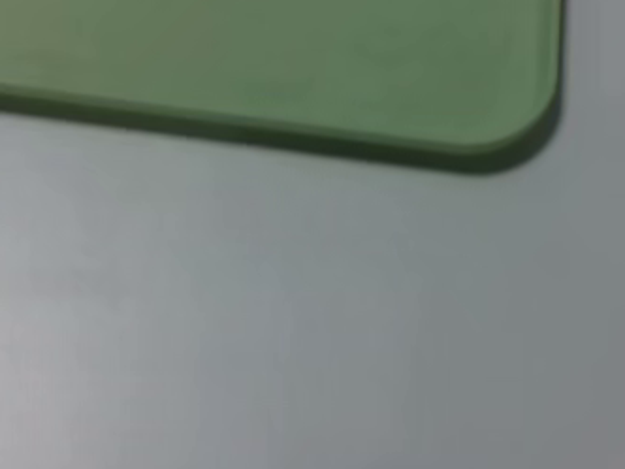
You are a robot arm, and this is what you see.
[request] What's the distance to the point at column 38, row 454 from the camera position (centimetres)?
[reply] 11.5 centimetres
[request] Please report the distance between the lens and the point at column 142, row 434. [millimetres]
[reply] 322 millimetres
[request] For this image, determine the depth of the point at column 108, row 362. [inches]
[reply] 13.0 inches
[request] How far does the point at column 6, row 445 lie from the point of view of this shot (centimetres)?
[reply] 11.1 centimetres
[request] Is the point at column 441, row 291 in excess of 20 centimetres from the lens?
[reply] yes
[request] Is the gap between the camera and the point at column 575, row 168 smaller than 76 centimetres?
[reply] yes
